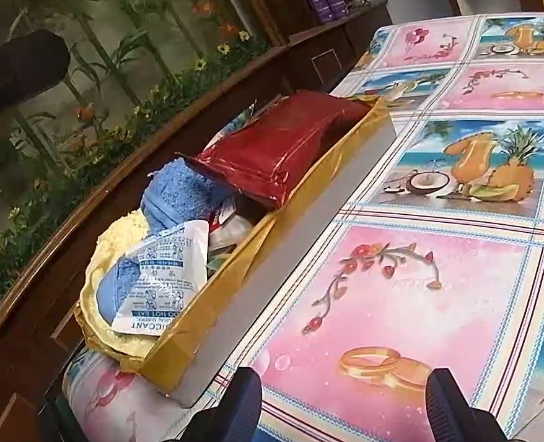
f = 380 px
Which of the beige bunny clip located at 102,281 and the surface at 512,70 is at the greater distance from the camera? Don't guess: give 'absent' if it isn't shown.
absent
Do you see a blue cloth anywhere? Return a boolean.
True
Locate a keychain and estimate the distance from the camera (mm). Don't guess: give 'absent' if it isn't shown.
absent
Does the box located at 249,260 lie farther from the camera than the surface at 19,290? Return a boolean. Don't guess: give 'absent' if it isn't shown.
False
